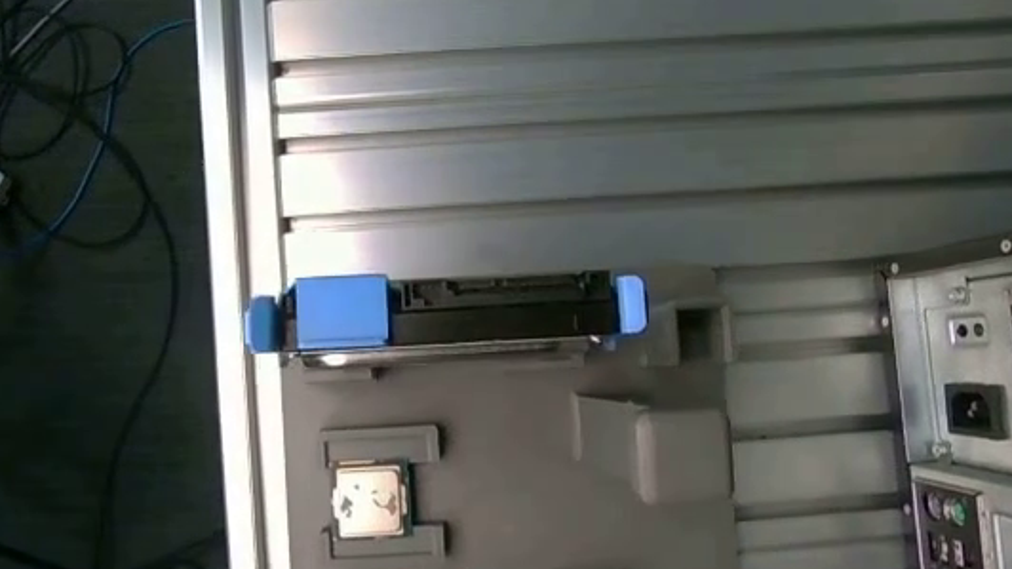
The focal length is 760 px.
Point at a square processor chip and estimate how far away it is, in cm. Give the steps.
Position in the image: (371, 501)
Opposite edges: (331, 499), (411, 499)
Size in pixels = 411 - 331 = 80 px
True size ≈ 3.7 cm
Depth = focal length × true size / size in pixels = 760 × 3.7 / 80 = 35.1 cm
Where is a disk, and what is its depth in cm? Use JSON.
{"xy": [461, 314], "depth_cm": 22.1}
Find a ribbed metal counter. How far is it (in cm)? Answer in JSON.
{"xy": [592, 78], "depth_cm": 38.2}
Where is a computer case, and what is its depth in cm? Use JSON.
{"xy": [974, 493], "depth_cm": 32.1}
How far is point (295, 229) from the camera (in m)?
0.38
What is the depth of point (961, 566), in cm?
33.8
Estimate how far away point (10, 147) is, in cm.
120.1
